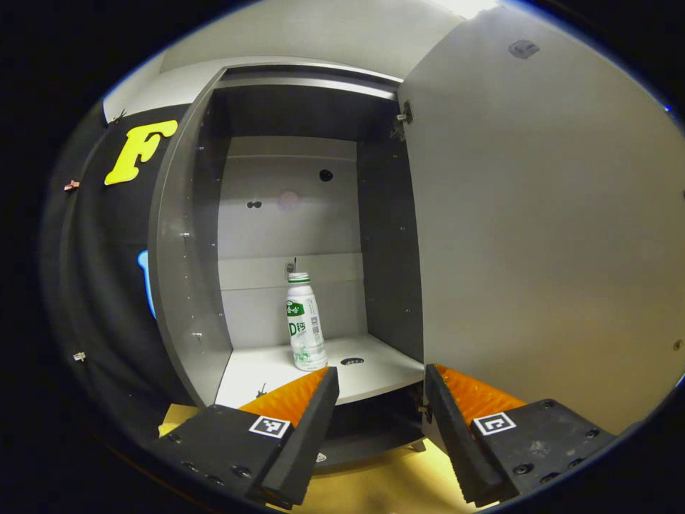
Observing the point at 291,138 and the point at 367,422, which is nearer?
the point at 367,422

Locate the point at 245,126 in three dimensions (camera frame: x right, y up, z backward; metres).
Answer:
(-0.268, 0.378, -0.462)

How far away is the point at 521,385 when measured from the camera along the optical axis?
0.497 ft

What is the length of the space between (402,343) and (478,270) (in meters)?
0.273

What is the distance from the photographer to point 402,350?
0.428m

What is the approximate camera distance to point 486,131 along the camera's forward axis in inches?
7.14

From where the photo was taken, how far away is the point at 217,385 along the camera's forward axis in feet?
0.960

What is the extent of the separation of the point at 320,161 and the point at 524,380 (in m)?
0.684

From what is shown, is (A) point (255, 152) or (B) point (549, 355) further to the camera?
(A) point (255, 152)

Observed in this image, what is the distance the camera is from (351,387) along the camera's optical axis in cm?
31.5

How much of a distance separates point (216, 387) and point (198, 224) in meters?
0.324

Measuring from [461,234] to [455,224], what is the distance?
0.057 feet

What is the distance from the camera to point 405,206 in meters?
0.374

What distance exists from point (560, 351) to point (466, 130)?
0.298 meters

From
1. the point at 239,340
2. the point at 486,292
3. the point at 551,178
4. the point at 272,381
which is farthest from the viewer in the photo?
the point at 239,340

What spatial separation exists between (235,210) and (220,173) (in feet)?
0.394

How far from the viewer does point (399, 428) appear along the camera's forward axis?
36.2 centimetres

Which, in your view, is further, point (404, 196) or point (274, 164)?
point (274, 164)

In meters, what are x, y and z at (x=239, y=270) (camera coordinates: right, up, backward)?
(-0.253, -0.037, -0.518)

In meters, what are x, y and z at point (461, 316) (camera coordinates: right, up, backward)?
(0.149, -0.087, -0.253)

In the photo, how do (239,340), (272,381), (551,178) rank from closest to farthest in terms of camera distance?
(551,178), (272,381), (239,340)

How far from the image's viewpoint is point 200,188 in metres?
0.349

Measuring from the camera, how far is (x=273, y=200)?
554 mm
